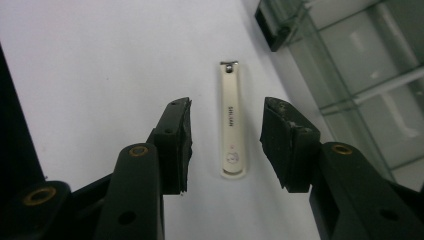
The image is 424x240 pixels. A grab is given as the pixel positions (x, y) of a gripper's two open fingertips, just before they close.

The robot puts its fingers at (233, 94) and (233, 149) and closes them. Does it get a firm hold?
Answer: No

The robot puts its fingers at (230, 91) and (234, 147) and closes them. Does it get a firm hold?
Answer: No

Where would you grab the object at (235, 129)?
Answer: [[204, 120], [260, 118]]

